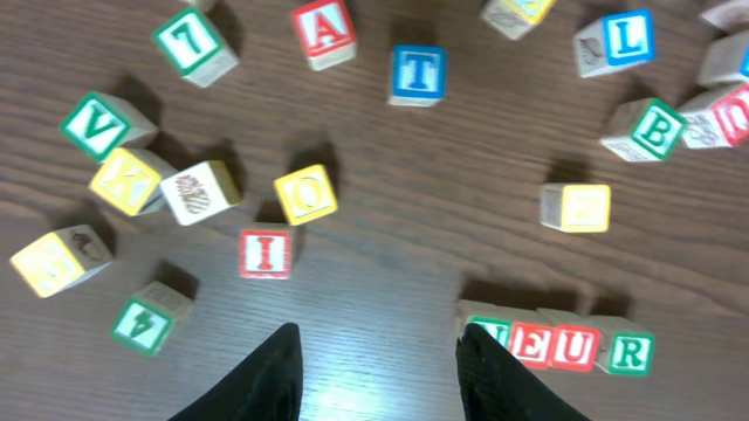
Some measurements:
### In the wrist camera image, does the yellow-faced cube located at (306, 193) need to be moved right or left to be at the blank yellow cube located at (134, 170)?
Left.

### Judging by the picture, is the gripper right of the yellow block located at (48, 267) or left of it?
Right.

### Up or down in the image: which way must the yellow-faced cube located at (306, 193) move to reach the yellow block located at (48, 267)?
Down.

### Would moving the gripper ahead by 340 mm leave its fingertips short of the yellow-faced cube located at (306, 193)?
No.

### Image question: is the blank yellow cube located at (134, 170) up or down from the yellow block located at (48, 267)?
Up.

